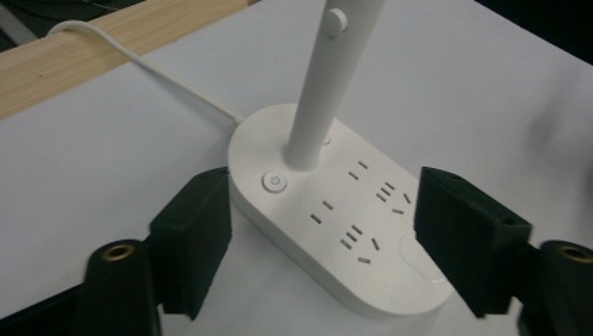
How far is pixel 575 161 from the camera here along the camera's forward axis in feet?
1.013

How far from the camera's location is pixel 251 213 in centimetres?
20.3

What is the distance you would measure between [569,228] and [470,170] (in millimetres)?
96

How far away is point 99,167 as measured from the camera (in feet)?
0.711

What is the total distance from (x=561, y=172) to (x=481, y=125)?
0.285 feet

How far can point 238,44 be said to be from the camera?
30.6 cm

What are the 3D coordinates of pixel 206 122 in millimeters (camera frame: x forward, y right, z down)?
(252, -75, -38)

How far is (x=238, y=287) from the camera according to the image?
19.3cm

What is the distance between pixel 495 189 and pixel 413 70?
0.495 feet

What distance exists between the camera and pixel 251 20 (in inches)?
12.94

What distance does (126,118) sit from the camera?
0.241 meters

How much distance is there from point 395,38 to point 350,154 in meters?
0.211

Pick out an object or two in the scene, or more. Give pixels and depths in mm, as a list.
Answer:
- stem [318,105]: 157 mm
- round power button [276,182]: 200 mm

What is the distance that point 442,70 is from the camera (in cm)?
34.4

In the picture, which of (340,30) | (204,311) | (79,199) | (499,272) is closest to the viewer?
(499,272)

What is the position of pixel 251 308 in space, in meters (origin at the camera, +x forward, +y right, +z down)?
(0.188, -0.028, 0.087)

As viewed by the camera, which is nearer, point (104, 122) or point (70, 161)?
point (70, 161)

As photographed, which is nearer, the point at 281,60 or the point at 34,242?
the point at 34,242
